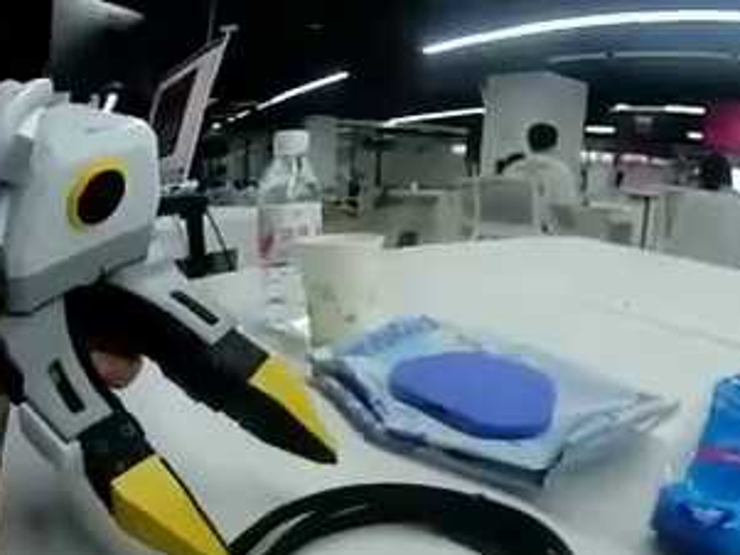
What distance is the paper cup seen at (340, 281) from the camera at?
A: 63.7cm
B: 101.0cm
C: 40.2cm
C
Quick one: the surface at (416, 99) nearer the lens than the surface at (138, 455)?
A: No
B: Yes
A
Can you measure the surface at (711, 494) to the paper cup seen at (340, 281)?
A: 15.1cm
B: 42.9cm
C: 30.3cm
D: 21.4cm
C
